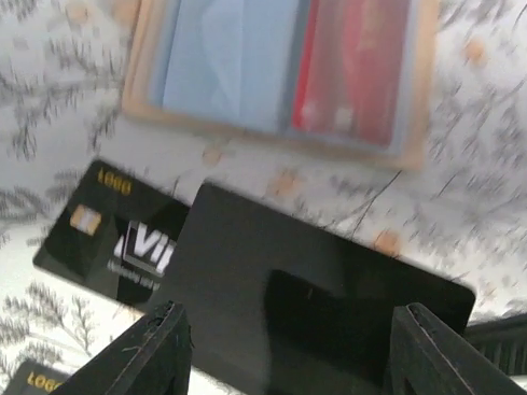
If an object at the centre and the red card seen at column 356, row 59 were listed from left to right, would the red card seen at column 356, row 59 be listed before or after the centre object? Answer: after
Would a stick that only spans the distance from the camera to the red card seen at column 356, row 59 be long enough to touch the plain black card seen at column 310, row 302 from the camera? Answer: yes
